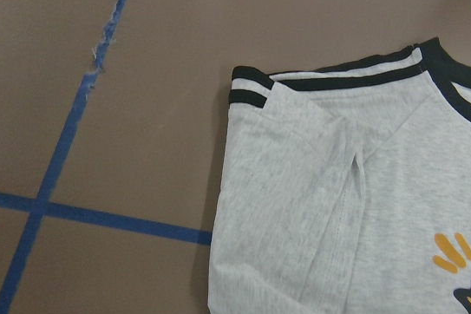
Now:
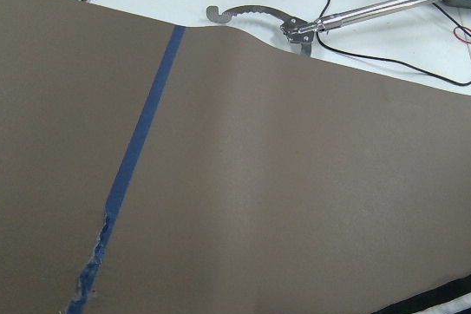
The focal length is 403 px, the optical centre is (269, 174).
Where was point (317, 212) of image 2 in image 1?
[276, 4]
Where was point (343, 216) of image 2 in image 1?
[296, 8]
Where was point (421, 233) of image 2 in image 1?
[356, 24]
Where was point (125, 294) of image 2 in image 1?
[134, 42]
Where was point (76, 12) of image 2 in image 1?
out of view
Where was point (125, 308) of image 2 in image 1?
[135, 50]
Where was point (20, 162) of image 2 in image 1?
out of view
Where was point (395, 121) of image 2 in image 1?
out of view
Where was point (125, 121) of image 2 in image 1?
out of view
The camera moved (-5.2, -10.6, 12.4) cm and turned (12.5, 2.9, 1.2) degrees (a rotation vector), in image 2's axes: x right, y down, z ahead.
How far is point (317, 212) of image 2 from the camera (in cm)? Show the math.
In image 1: (276, 4)
Lens distortion: small
Without the rotation = (276, 4) rotated by (-12.5, -2.9, -1.2) degrees = (253, 100)
Disparity in y = 100 - 212 = -112 px
Pixels from centre = 100 - 174 = -74 px
Depth = (focal length × move down - pixels from centre × move ahead) / disparity = (403 × (-10.6) - (-74) × 12.4) / (-112) = (-4271.8 - (-917.6)) / (-112) = -3354.2 / (-112) = 29.9 cm
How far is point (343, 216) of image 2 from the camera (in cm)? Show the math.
In image 1: (296, 8)
Lens distortion: small
Without the rotation = (296, 8) rotated by (-12.5, -2.9, -1.2) degrees = (272, 104)
Disparity in y = 104 - 216 = -112 px
Pixels from centre = 104 - 174 = -70 px
Depth = (focal length × move down - pixels from centre × move ahead) / disparity = (403 × (-10.6) - (-70) × 12.4) / (-112) = (-4271.8 - (-868)) / (-112) = -3403.8 / (-112) = 30.4 cm
